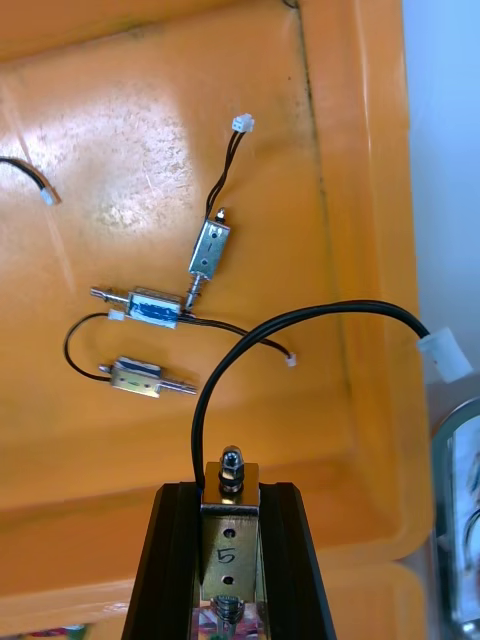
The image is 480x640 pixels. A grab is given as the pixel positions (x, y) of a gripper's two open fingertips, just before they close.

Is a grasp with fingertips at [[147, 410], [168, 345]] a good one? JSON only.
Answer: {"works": true}

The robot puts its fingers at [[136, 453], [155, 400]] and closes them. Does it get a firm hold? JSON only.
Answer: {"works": false, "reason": "misses"}

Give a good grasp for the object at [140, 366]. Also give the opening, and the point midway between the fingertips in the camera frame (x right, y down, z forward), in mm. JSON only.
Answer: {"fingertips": [[150, 402], [164, 354]], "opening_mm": 36, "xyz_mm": [-46, 43, 246]}

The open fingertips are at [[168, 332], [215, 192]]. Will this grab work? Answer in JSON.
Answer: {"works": false, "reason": "blocked"}

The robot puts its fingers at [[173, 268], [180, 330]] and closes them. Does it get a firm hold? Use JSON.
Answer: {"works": true}

